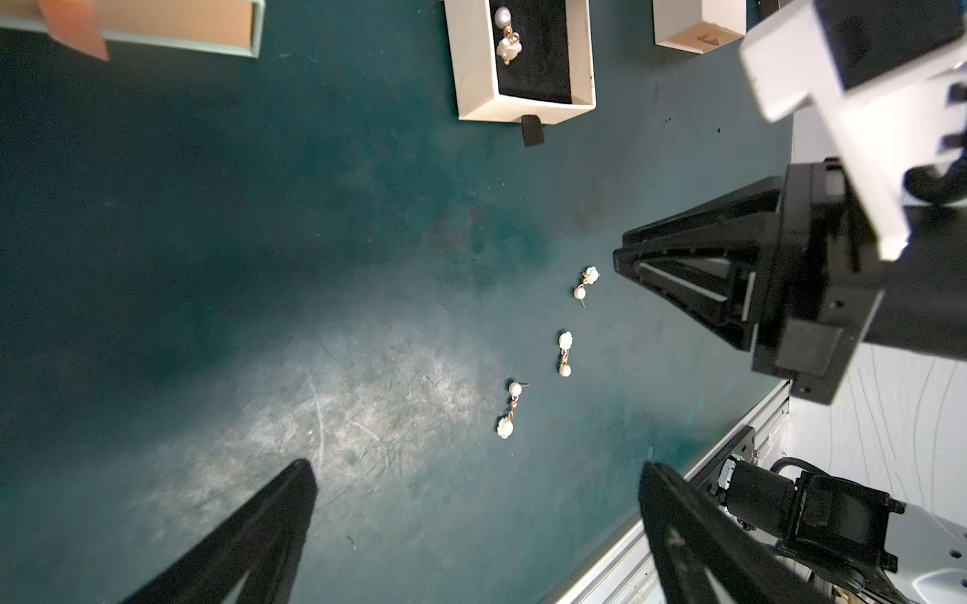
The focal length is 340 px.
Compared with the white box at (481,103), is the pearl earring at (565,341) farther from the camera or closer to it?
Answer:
farther
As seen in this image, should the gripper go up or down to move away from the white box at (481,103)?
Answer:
down
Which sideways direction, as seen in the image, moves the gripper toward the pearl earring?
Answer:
right
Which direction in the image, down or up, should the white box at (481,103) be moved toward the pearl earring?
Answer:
down
